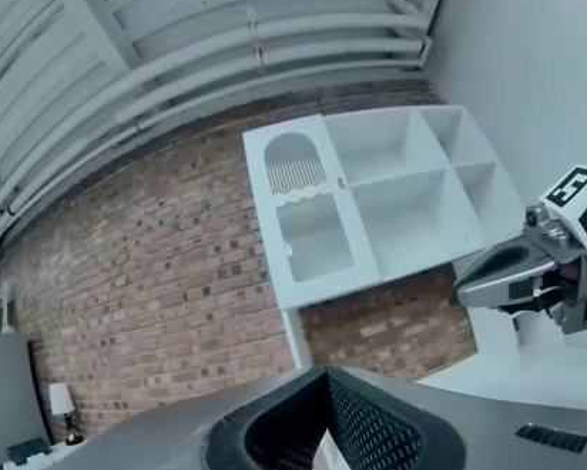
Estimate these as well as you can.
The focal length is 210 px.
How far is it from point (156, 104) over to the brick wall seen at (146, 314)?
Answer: 45.0 inches
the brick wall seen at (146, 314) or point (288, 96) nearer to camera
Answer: the brick wall seen at (146, 314)
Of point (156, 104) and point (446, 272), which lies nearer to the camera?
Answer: point (446, 272)
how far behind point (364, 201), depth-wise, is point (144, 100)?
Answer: 9.7 inches
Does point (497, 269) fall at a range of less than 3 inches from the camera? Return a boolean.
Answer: false
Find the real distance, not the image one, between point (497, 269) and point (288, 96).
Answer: 58.2 inches
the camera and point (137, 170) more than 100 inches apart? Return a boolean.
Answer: false
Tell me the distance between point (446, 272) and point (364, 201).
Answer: 20.4 inches
